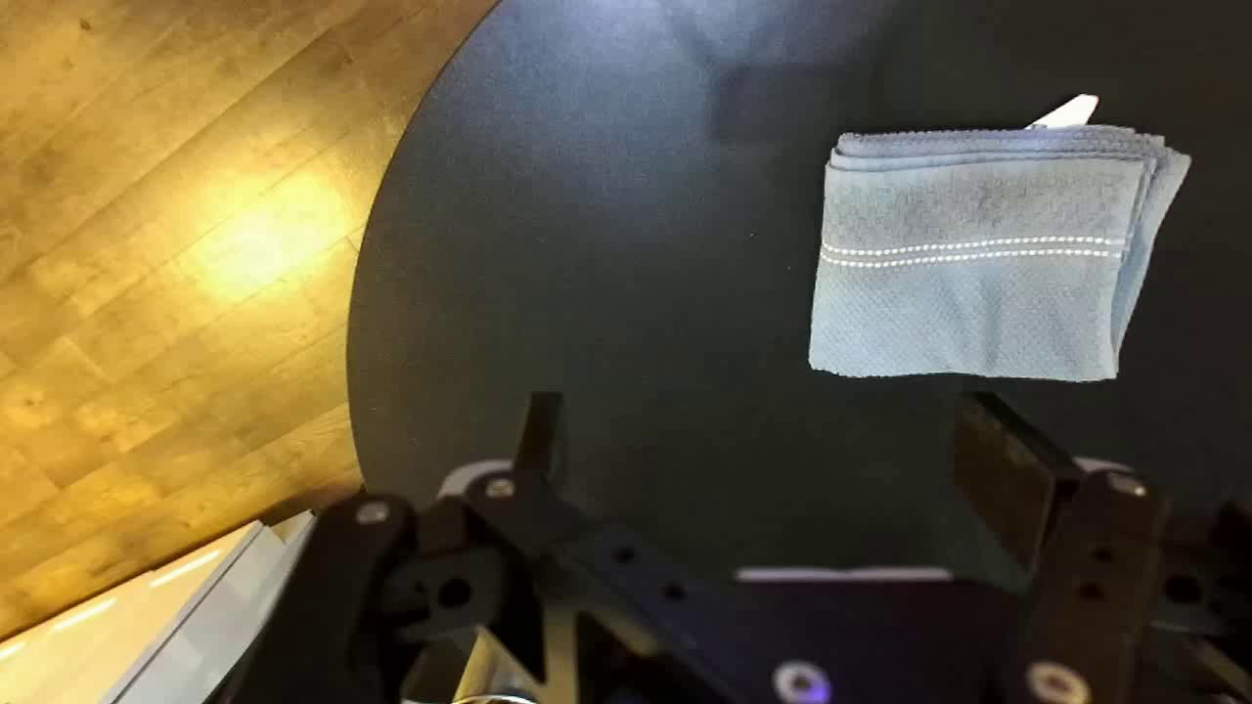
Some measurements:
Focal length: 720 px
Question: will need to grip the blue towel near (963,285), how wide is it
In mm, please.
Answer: 212 millimetres

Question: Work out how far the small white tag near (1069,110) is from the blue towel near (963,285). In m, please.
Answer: 0.128 metres

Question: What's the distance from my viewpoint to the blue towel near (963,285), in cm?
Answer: 50.0 centimetres

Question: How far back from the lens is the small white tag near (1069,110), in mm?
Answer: 469 millimetres

